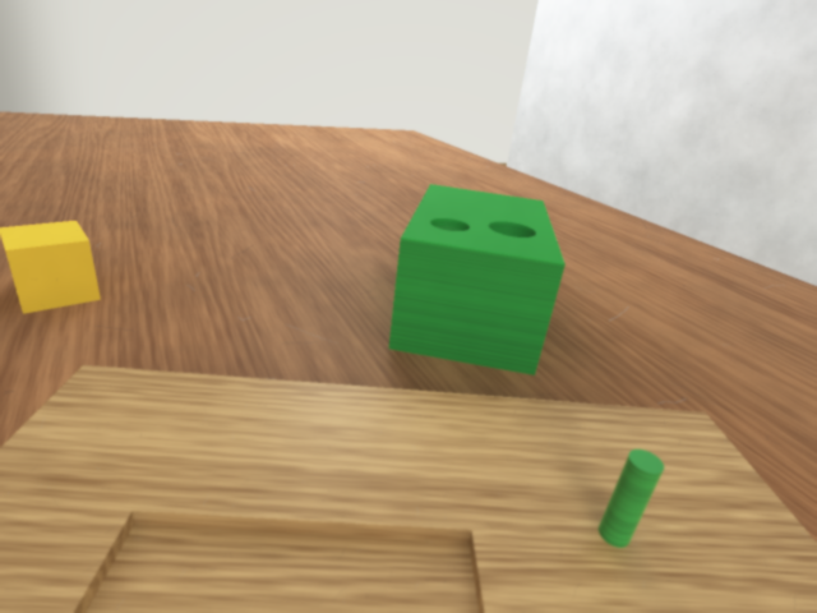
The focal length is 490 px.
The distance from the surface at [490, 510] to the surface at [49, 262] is 20.7 cm.
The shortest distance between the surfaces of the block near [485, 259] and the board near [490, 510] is 3.8 cm.
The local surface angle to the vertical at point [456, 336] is 0 degrees.
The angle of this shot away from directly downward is 63 degrees.
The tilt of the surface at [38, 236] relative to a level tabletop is 0 degrees.
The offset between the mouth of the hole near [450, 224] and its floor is 0.4 cm.
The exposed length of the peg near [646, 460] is 2.5 cm.
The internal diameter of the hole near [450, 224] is 1.8 cm.
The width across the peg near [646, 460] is 0.8 cm.
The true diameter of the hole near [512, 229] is 2.2 cm.
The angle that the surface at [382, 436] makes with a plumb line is 90 degrees.
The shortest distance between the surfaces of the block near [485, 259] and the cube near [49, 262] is 13.7 cm.
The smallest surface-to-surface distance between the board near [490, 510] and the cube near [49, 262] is 7.8 cm.
